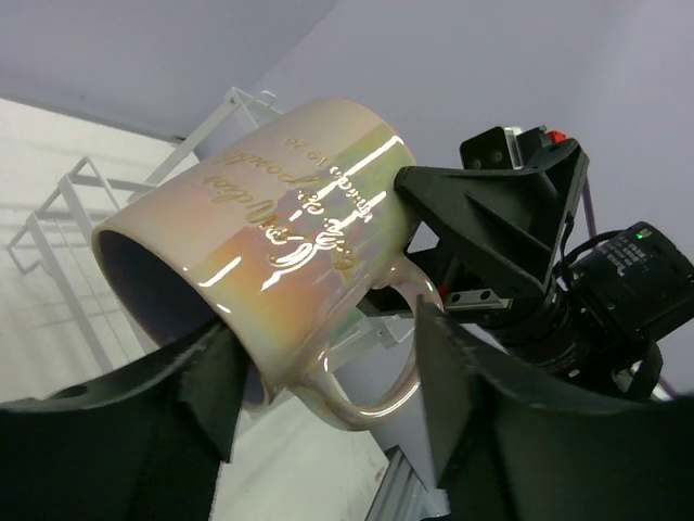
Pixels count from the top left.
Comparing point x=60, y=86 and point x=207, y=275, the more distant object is point x=60, y=86.
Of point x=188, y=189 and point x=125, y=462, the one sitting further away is point x=188, y=189.
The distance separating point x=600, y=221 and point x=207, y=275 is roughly 0.708 m.
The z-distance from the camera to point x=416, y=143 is 0.752 m.
